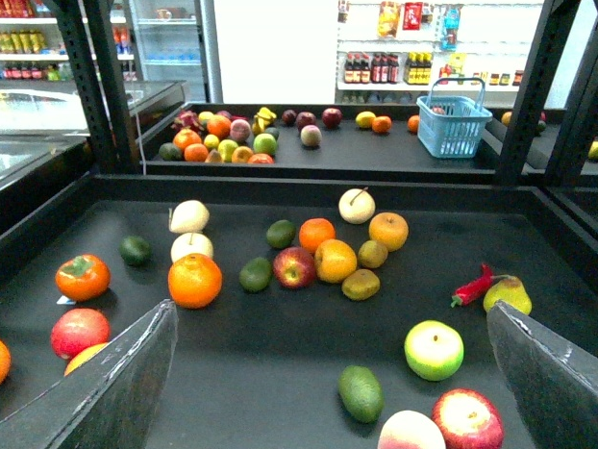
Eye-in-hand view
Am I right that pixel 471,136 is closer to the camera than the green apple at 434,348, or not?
No
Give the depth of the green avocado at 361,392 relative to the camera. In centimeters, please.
49.4 cm
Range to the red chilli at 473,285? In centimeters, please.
70.7 cm
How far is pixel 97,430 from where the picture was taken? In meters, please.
0.067 m
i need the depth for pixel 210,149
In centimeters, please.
134.7 cm
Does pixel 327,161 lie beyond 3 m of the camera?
No
